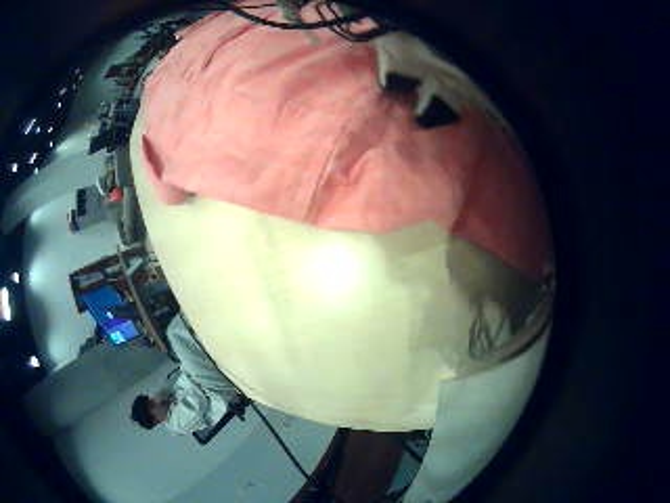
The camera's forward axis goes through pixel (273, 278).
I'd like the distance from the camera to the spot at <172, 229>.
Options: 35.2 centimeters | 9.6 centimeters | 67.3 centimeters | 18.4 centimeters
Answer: 18.4 centimeters
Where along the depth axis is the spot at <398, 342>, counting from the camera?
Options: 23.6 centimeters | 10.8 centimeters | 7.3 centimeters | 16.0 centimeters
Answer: 7.3 centimeters
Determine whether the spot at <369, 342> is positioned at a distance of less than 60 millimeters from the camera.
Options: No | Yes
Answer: No
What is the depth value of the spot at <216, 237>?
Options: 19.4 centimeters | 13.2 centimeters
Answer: 13.2 centimeters
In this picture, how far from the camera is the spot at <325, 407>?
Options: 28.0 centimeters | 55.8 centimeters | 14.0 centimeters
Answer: 14.0 centimeters
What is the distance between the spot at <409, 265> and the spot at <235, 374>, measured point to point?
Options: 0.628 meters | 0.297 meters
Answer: 0.297 meters
